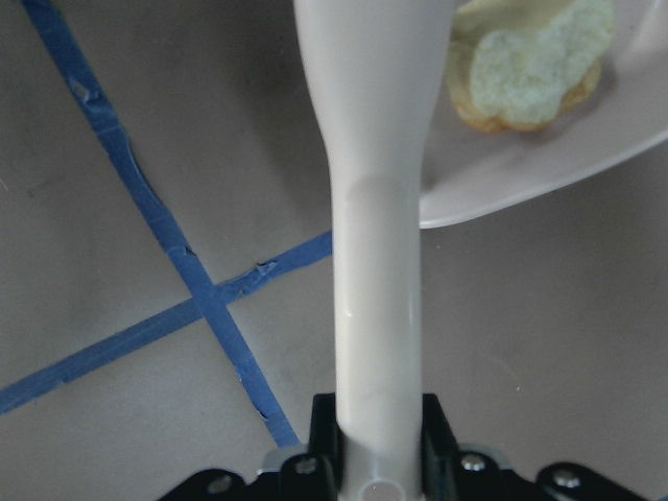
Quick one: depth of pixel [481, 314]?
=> Roughly 230 millimetres from the viewpoint.
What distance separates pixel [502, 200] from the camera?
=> Roughly 176 millimetres from the viewpoint.
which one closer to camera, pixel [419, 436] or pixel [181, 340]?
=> The closer one is pixel [419, 436].
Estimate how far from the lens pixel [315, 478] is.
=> 109 millimetres, roughly.
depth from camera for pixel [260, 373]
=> 216 millimetres from the camera.
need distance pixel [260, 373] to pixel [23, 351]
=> About 96 millimetres apart.
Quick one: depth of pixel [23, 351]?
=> 195 millimetres, roughly.
